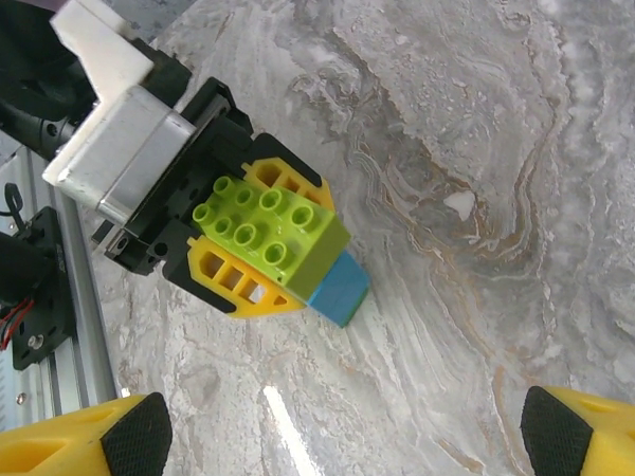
left/right shift for the green block at [276, 230] - Left: 2.5 centimetres
EE-frame vertical error the green block at [276, 230] - Up: 1.2 centimetres
forward gap from the jaw tips along the approach axis to the green block at [276, 230] - 8.1 centimetres
